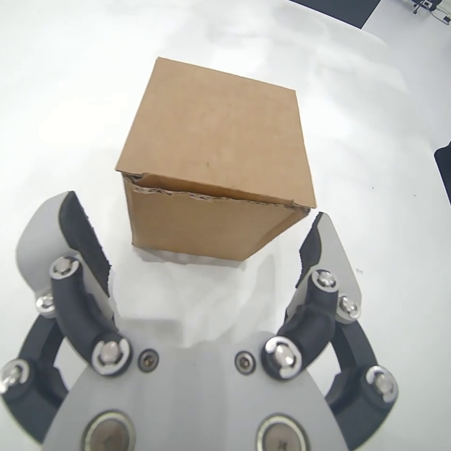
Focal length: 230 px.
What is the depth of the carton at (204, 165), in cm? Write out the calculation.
Actual size ≈ 8.1 cm
Edge pixels: (123, 146), (313, 191)
Size in pixels = √((313 - 123)² + (191 - 146)²) = 195 px
Depth = focal length · actual size / size in pixels = 230 · 8.1 / 195 = 9.6 cm
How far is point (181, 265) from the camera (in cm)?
15.4
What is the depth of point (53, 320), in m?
0.077
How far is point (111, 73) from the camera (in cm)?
23.2
